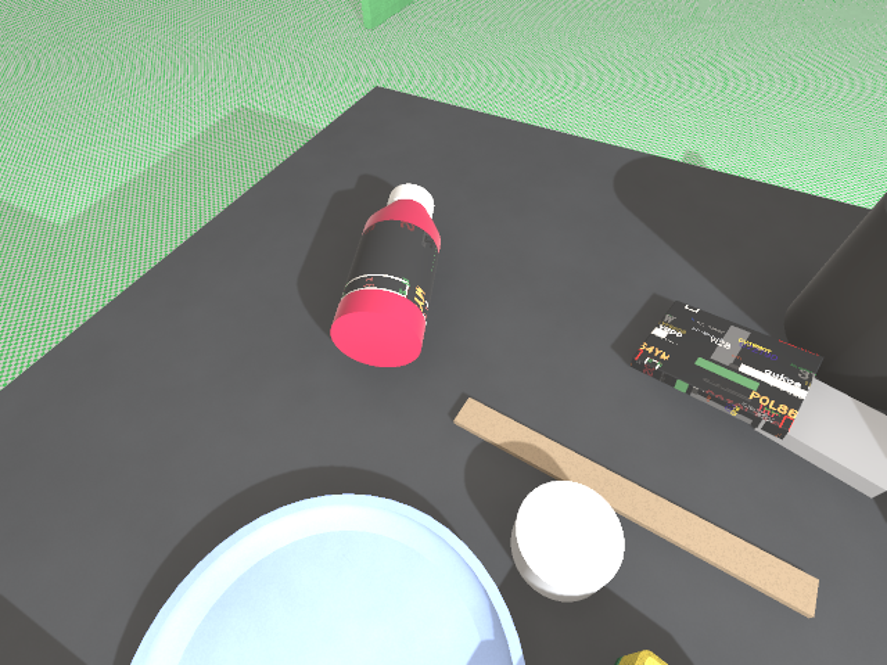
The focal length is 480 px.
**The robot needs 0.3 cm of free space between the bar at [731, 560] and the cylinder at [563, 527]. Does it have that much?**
Yes

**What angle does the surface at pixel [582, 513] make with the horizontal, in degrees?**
~0 deg

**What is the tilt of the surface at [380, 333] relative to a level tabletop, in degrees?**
~90 deg

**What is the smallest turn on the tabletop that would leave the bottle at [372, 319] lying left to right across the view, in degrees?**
~83 deg

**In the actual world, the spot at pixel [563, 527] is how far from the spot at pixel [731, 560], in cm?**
~7.5 cm

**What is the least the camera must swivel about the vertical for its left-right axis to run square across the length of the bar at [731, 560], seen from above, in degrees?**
~58 deg

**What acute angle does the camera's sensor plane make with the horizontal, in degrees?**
~38 deg

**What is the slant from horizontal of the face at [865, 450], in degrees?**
~0 deg

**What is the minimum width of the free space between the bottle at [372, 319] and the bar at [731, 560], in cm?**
~3.4 cm

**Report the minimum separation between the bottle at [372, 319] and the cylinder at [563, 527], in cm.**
~8.9 cm

